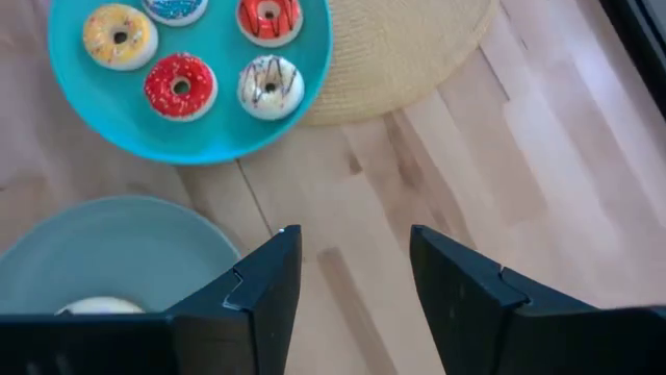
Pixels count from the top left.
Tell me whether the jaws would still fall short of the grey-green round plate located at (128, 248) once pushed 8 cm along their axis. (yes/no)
yes

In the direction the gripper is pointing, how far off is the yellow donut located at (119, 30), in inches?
Still 6.9 in.

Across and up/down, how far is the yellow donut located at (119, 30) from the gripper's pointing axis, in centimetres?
The gripper should go 16.7 cm left and 7.7 cm up.

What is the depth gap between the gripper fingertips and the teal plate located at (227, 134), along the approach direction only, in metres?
About 0.160 m along the axis.

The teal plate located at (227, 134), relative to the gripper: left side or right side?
Left, no doubt.

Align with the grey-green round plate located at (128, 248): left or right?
Confirmed: left.

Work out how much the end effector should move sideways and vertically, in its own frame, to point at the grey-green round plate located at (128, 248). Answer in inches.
Shift 6.3 in left and 2.9 in down.

